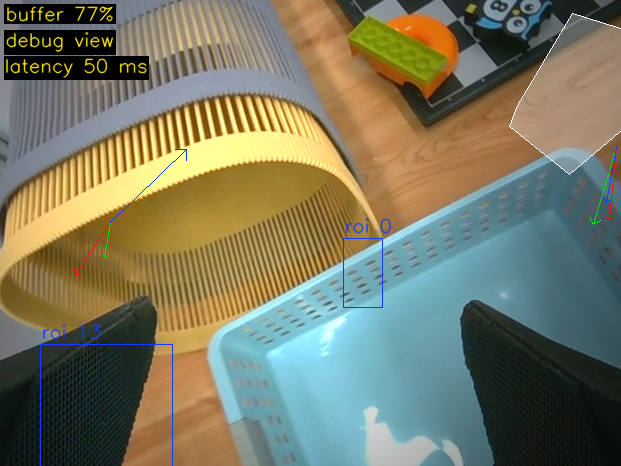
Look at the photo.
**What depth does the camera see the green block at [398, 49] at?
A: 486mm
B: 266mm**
A

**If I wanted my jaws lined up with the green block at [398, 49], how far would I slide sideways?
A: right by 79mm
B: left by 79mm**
A

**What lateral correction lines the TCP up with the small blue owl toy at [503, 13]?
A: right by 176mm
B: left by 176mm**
A

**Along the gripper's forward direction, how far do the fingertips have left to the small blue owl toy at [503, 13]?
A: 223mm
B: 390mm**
B

